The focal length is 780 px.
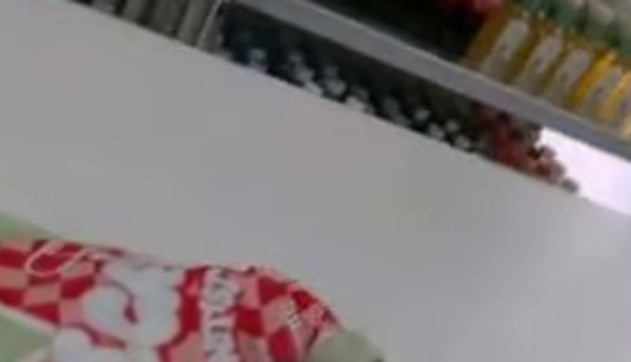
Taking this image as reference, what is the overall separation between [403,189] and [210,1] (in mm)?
571

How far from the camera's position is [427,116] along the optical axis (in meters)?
1.51

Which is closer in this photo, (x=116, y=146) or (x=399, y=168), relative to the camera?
(x=116, y=146)

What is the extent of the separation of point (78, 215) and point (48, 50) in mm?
163

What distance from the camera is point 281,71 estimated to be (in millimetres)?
1331

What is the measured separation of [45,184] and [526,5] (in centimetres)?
107.4

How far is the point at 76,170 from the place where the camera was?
1.288 feet

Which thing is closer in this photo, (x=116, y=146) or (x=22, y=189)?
(x=22, y=189)

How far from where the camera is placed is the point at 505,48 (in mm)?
1321

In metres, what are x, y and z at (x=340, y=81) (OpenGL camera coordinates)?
(0.043, 0.180, -1.417)

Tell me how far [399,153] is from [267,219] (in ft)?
0.72

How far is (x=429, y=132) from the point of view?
56.32 inches

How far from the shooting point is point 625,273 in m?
0.68

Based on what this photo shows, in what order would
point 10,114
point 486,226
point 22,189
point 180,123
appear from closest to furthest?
point 22,189
point 10,114
point 180,123
point 486,226

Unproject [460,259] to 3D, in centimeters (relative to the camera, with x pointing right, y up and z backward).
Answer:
(9.8, -5.4, -53.1)

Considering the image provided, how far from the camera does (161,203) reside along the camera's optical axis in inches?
16.00

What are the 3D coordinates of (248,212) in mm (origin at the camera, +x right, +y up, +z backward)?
(-39, -18, -445)

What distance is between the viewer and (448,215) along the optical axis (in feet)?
1.93

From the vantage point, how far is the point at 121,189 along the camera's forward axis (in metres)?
0.40

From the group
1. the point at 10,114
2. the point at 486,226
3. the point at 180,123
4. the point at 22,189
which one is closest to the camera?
the point at 22,189

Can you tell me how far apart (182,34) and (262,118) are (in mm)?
554

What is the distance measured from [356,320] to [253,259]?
0.06 metres
